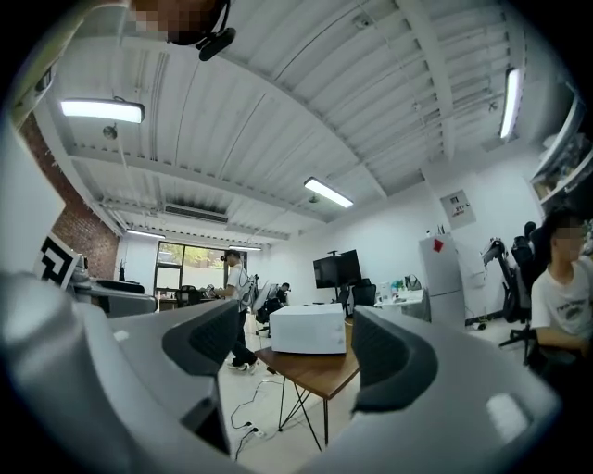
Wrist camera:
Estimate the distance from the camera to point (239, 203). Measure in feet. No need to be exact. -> I'd estimate 11 ft.
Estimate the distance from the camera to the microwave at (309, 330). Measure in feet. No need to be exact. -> I'd estimate 2 ft.
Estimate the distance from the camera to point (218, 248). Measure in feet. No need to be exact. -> I'd estimate 16 ft.
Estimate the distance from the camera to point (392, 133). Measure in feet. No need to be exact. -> I'd estimate 6 ft.
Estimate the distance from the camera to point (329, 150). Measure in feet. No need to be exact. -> I'd estimate 7 ft.
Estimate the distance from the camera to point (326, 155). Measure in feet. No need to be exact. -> I'd estimate 7 ft.
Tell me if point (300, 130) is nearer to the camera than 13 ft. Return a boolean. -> True
